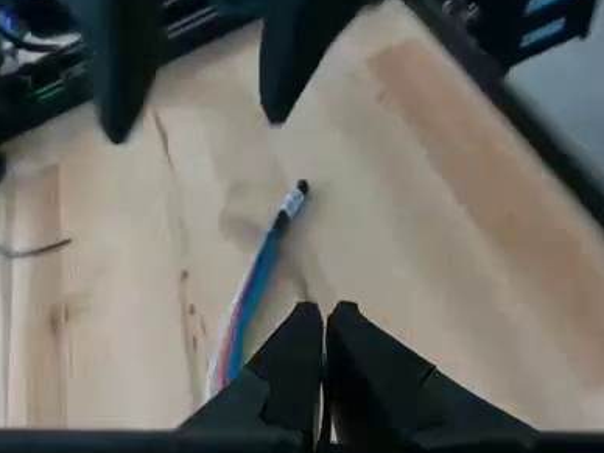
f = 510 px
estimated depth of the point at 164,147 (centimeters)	39.2
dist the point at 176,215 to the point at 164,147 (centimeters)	7.2
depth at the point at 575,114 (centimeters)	125.5
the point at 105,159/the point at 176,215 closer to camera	point at 176,215
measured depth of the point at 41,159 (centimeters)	42.7
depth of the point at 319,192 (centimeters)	32.7
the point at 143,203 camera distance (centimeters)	36.5
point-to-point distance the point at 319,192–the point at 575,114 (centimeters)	115.6
